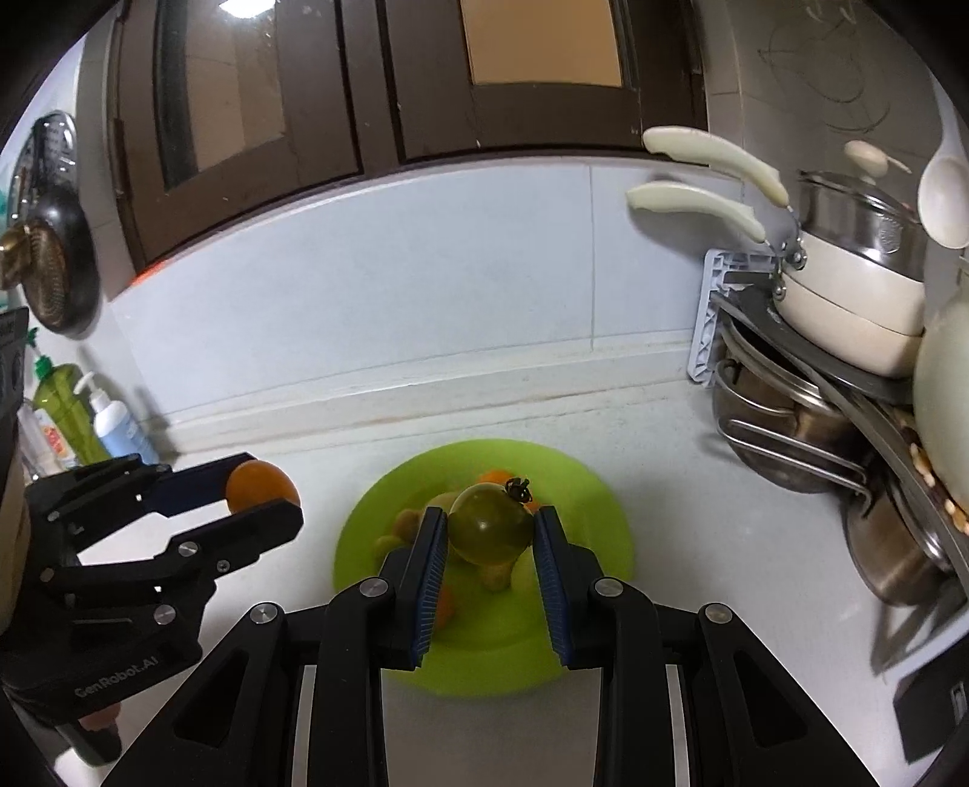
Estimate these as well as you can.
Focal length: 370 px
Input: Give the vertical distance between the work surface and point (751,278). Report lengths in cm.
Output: 14.6cm
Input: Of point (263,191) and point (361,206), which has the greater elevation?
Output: point (263,191)
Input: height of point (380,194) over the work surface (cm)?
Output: 24.0cm
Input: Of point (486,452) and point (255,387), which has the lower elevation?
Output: point (486,452)
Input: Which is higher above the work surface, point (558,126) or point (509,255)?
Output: point (558,126)
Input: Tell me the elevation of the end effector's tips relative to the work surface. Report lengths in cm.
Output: 14.4cm
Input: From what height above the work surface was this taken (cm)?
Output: 25.3cm
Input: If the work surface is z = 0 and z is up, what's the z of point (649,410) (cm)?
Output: 0.0cm
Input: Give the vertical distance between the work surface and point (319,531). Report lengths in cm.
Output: 0.0cm
